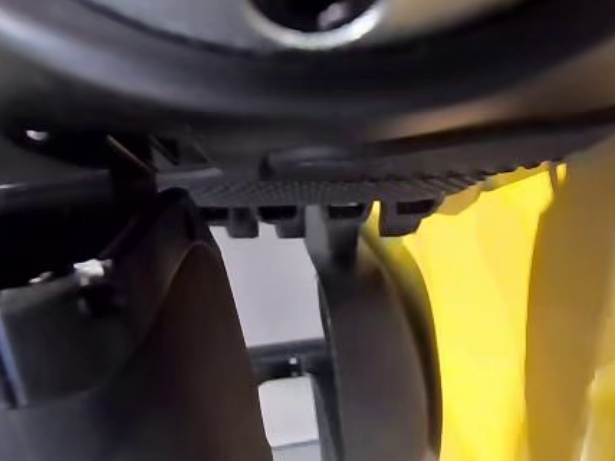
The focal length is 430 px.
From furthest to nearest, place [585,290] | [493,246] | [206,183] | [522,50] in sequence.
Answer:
1. [493,246]
2. [585,290]
3. [206,183]
4. [522,50]

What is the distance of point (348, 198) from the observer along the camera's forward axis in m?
0.077

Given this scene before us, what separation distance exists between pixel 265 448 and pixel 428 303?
0.128m

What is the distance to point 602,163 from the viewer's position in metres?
0.092

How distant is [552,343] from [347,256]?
0.080 metres

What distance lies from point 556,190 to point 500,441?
0.303 feet

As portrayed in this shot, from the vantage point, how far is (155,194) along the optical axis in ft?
0.215

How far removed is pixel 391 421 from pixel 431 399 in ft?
0.066

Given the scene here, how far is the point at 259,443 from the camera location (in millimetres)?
86

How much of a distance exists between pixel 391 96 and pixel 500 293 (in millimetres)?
105

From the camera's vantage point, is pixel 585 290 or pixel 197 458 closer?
pixel 197 458

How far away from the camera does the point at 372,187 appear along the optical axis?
73mm

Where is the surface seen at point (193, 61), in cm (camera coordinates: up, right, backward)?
(1.9, -1.3, -5.0)

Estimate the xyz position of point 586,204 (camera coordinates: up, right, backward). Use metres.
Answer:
(0.005, 0.057, -0.096)

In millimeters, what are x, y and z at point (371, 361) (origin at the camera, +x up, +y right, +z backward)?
(-54, 26, -178)

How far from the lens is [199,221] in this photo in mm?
76

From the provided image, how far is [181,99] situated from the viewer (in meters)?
0.050

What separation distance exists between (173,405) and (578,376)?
0.307 ft

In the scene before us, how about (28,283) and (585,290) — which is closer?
(28,283)

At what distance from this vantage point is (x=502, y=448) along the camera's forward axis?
14.8 centimetres

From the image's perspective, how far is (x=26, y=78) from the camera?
1.94 inches

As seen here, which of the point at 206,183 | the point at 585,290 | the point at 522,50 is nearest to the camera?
the point at 522,50

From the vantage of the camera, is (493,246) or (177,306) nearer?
(177,306)
